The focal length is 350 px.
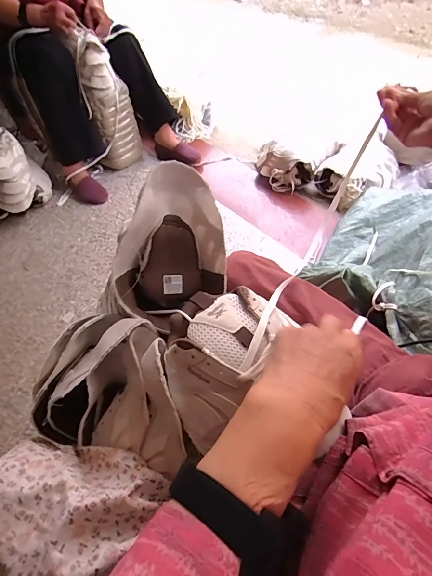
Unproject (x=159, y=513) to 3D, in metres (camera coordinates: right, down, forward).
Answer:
(-0.032, 0.129, 0.206)

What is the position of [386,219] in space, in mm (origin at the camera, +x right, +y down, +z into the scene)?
(518, -210, 1045)

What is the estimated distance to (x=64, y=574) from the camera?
11.70 inches

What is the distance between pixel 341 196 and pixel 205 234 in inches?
34.34

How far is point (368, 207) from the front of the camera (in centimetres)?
107.5

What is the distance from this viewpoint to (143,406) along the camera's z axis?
0.39 metres

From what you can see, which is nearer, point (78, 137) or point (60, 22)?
point (60, 22)

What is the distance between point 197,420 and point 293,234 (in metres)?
0.87

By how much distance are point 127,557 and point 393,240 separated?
3.223 feet

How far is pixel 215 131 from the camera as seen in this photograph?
1567mm

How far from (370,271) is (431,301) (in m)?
0.18

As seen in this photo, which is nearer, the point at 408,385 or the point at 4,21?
the point at 408,385

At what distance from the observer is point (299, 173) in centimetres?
119.4

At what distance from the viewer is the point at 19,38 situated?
118.5cm

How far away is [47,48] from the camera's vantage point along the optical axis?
1111mm

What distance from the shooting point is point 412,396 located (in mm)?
357

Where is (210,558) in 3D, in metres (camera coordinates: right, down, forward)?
(-0.003, 0.135, 0.179)

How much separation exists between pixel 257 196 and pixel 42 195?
2.570 ft

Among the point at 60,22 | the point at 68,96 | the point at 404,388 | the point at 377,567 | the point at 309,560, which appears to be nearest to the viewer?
the point at 377,567

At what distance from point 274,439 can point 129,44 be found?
1.41 m

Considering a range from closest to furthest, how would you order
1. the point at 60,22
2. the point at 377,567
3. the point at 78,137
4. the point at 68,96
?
the point at 377,567, the point at 60,22, the point at 68,96, the point at 78,137

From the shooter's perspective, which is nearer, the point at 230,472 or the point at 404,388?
the point at 230,472

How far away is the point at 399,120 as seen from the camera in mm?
470
